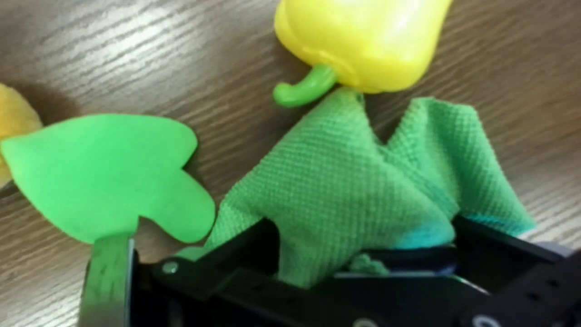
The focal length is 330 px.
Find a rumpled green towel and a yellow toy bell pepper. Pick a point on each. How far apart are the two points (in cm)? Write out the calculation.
Rumpled green towel: pixel (335, 191), depth ≈ 11.8 cm
Yellow toy bell pepper: pixel (367, 40), depth ≈ 10.6 cm
Difference in the image plane ≈ 5.0 cm
Depth difference = 11.8 − 10.6 = 1.2 cm
Distance = √(difference in the image plane² + depth difference²) = √(5.0² + 1.2²) = 5.1 cm
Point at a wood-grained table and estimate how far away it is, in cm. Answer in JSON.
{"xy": [217, 32], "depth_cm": 12.6}
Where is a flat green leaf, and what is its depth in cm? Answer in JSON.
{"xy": [99, 168], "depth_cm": 11.4}
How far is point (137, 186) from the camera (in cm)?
12.2
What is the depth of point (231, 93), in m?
0.131
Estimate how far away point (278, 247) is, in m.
0.131
